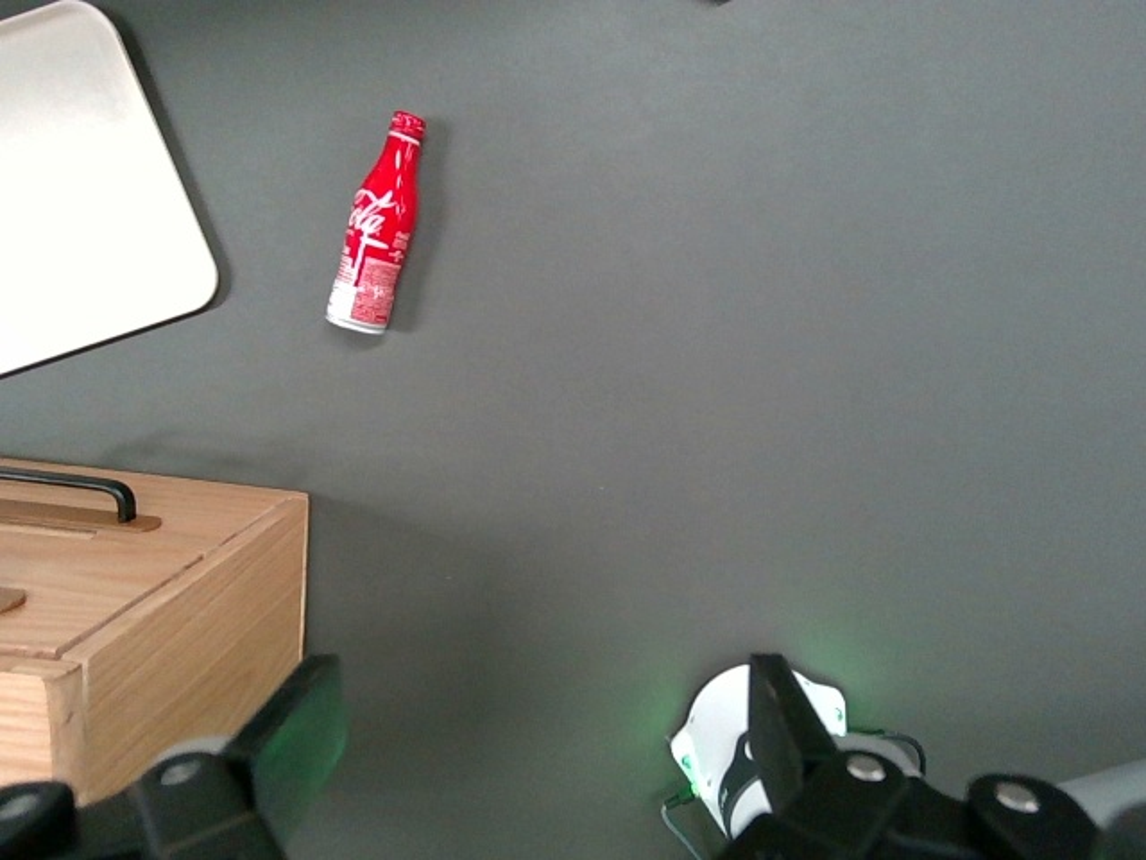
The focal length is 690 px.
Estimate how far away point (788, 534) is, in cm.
68.8
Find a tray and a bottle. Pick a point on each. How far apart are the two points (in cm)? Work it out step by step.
Tray: pixel (70, 197), depth ≈ 60.8 cm
Bottle: pixel (376, 224), depth ≈ 57.6 cm
Difference in the image plane ≈ 28.5 cm
Depth difference = 60.8 − 57.6 = 3.2 cm
Straight-line distance = √(difference in the image plane² + depth difference²) = √(28.5² + 3.2²) = 28.7 cm
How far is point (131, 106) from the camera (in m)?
0.594
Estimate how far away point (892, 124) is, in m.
0.611
